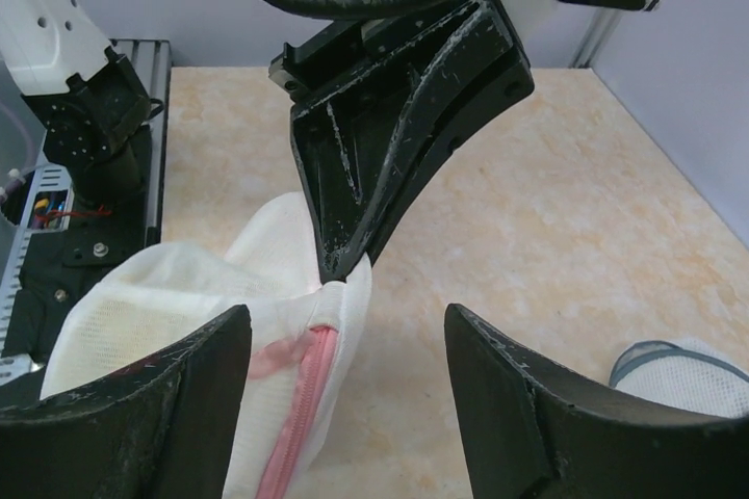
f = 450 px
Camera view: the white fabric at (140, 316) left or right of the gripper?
Left
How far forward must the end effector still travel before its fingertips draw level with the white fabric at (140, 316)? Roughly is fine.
~3 cm
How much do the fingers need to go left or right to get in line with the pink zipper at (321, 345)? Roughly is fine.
Left: 1 cm
